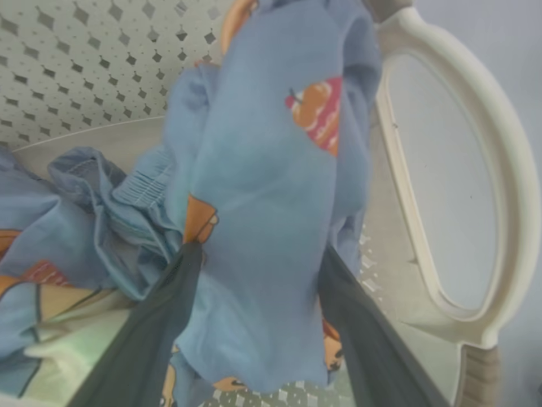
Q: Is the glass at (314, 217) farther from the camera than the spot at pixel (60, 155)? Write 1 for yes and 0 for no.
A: I don't see a glass.
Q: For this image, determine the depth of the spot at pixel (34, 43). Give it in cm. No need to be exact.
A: 12 cm
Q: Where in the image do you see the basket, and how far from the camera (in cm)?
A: (16, 68), 13 cm
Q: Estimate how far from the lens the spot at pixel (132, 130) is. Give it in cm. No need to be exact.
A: 20 cm
